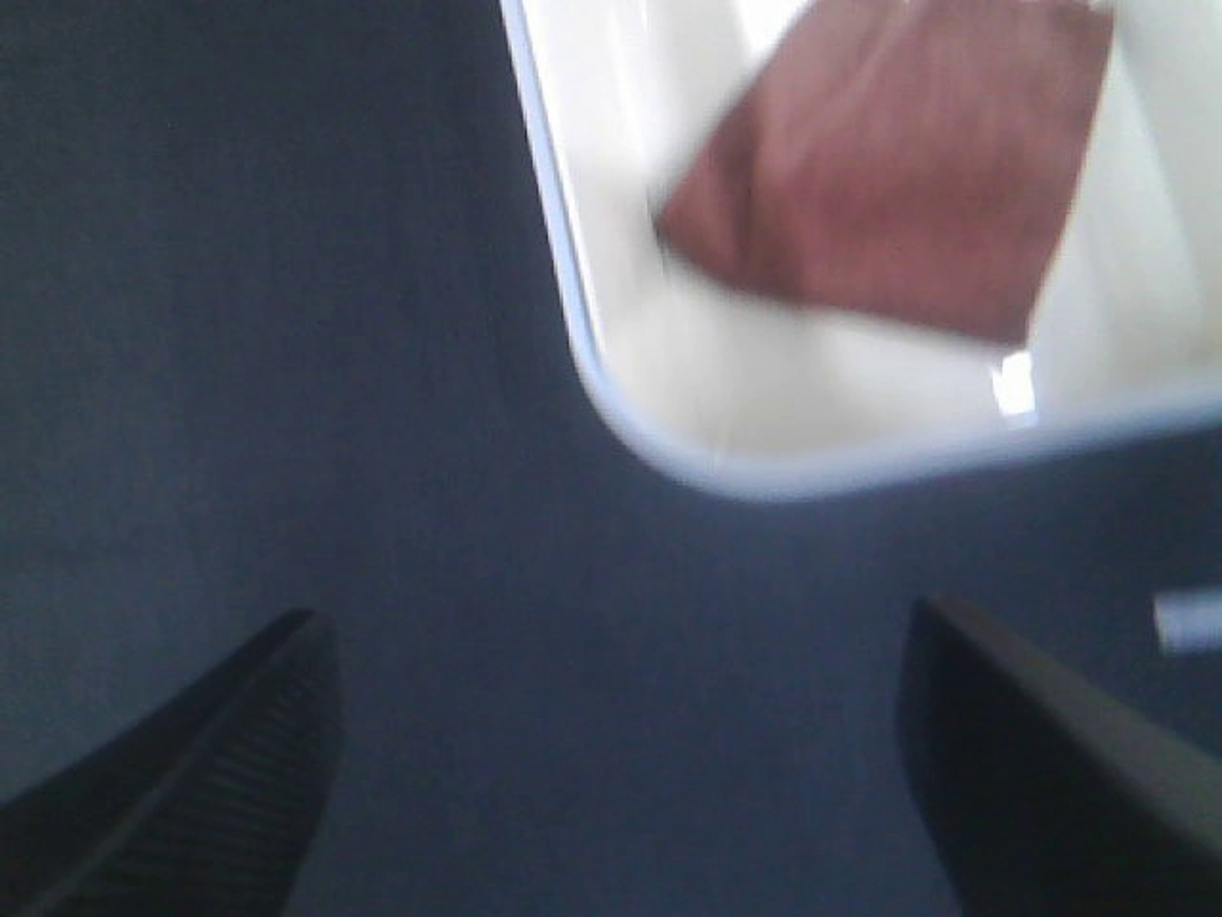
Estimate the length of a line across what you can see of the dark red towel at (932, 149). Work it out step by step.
True span ≈ 14.7 cm
Endpoints: (731, 109), (1076, 178)
Apparent span = sqrt((1076 - 731)^2 + (178 - 109)^2) = 352 px
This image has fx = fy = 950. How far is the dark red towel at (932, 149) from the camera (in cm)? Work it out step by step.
Distance = focal length * true span / apparent span = 950 * 14.7 / 352 = 39.7 cm
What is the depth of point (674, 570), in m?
0.43
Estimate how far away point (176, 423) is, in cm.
47.8
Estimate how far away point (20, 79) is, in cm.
52.1
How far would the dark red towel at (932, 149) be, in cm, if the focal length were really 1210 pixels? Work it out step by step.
Distance = focal length * true span / apparent span = 1210 * 14.7 / 352 = 50.5 cm
